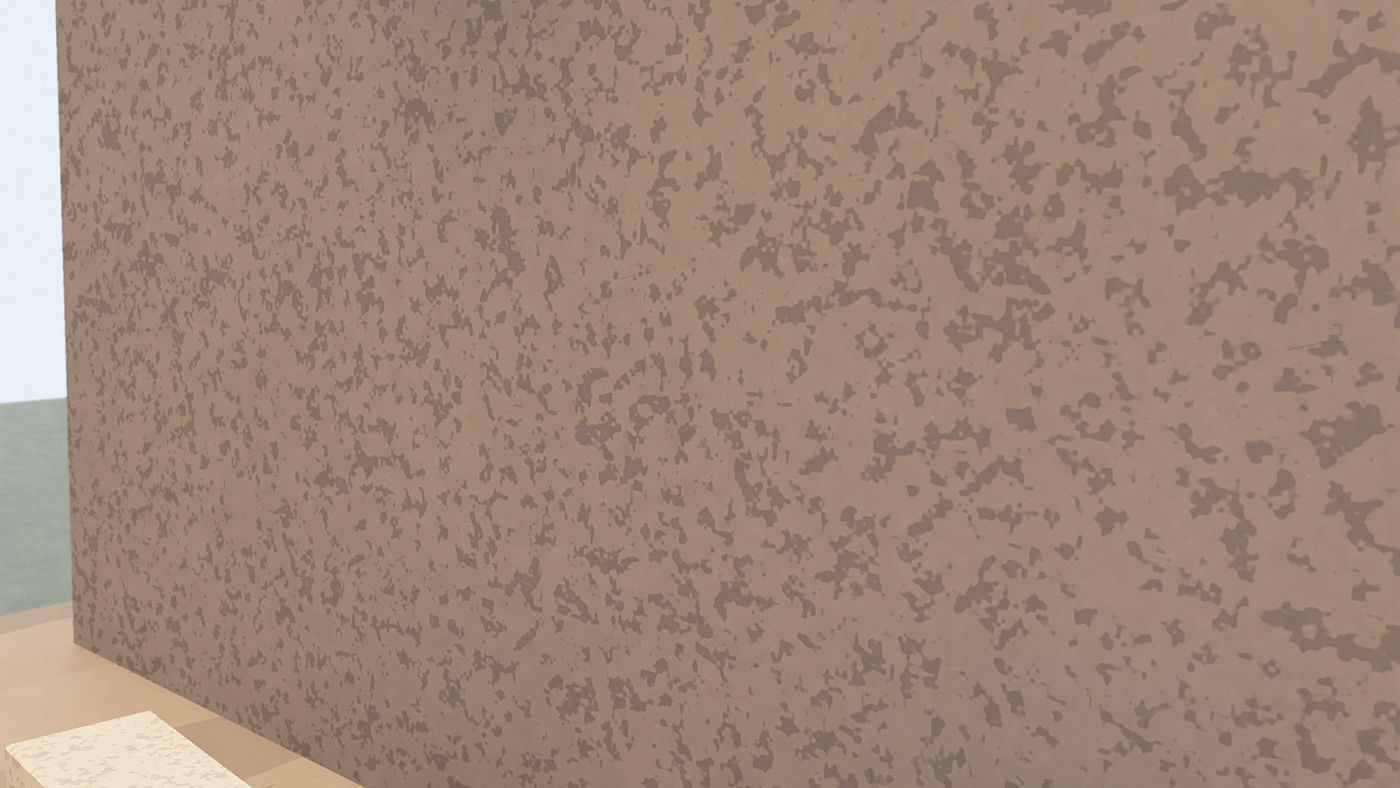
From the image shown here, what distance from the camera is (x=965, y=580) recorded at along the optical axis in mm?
198

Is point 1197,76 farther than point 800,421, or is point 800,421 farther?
point 800,421

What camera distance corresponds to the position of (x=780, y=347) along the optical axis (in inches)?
8.47

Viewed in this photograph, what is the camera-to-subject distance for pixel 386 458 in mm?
281

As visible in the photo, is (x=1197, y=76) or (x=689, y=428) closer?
(x=1197, y=76)

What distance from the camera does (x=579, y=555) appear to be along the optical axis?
0.814ft

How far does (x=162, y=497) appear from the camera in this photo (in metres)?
0.339

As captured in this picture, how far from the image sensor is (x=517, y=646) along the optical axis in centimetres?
26.1

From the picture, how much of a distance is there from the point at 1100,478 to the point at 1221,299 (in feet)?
0.097

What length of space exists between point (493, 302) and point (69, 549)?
2847mm

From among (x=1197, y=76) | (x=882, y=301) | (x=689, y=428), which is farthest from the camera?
(x=689, y=428)

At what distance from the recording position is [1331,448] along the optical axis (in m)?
0.165

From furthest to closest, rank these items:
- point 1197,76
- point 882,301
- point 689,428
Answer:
point 689,428
point 882,301
point 1197,76

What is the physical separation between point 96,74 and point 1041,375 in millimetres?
266

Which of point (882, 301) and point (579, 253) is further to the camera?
point (579, 253)

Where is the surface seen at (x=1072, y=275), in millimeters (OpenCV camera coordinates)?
(52, -16, 183)

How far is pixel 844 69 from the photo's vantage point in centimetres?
20.3

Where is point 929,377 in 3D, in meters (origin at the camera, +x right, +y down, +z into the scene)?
(0.034, -0.002, 0.199)

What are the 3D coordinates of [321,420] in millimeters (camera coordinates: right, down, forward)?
(-84, 6, 294)

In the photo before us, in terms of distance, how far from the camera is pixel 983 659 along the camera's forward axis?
19.8 centimetres

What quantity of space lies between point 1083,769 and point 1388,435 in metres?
0.063

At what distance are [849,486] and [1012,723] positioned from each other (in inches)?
1.69

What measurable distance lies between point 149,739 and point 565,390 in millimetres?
96
